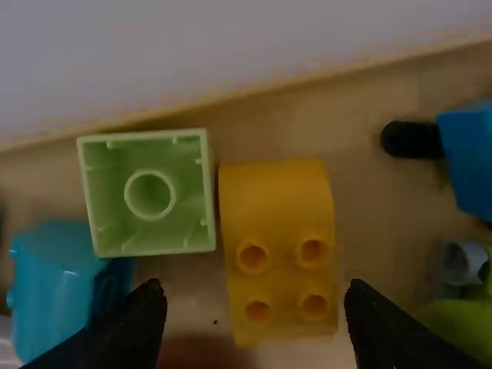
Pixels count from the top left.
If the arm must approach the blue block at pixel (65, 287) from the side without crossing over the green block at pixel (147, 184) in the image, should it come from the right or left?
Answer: left
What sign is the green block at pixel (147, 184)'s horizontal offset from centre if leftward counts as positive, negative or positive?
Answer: positive
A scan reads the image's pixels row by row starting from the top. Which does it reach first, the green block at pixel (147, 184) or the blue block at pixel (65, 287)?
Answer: the green block
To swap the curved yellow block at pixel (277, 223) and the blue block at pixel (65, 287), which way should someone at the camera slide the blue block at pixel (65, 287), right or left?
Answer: right
